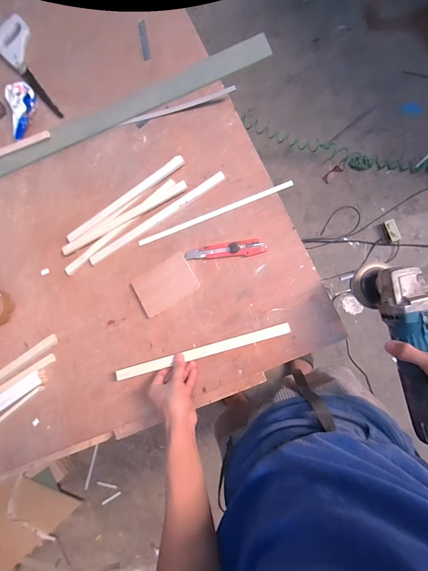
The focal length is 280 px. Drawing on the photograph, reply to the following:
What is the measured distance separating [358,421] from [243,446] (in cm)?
20.5

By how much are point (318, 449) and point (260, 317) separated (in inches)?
9.45

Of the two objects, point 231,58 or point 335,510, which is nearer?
point 335,510

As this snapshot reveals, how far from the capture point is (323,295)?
52.5cm

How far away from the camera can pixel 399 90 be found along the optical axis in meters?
1.299

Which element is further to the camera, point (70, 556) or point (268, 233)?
point (70, 556)

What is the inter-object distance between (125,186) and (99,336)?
349 millimetres

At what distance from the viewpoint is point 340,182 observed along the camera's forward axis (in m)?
1.350

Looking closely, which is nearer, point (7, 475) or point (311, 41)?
point (7, 475)

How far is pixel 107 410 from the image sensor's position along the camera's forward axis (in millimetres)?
590

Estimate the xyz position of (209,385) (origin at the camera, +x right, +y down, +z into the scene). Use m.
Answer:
(-0.010, 0.197, 0.549)

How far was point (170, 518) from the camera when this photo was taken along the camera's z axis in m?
0.358

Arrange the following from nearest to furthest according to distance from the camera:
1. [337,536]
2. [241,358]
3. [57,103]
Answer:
[337,536] < [241,358] < [57,103]

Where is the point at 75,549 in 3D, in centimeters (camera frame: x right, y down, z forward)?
(-71.5, 136.5, 143.3)

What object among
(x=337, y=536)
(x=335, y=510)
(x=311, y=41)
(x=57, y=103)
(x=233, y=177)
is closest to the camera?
(x=337, y=536)

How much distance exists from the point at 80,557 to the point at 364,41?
2.907 metres

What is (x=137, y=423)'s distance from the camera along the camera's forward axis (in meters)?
0.574

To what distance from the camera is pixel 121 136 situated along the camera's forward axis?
66.5 cm

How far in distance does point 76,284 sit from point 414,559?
0.667 metres

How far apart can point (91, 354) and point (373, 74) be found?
1691 mm

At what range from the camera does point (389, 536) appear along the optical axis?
0.742ft

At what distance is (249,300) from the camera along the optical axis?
0.556 meters

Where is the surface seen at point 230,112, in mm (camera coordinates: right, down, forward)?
(37, -385, 618)
